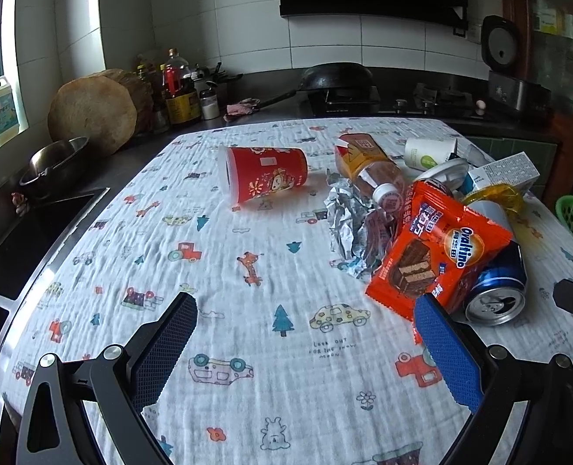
[INFO] the patterned tablecloth @ (260, 374) observed depth: 0.186m
[INFO] depth order the red paper cup @ (264, 173) vs the orange Ovaltine wrapper @ (439, 261) - farther: The red paper cup
[INFO] camera-nearest of point (314, 292) and point (74, 231): Point (314, 292)
[INFO] sensor-to-point (354, 354) distance: 0.189m
[INFO] sensor-to-point (95, 291) distance: 0.266m
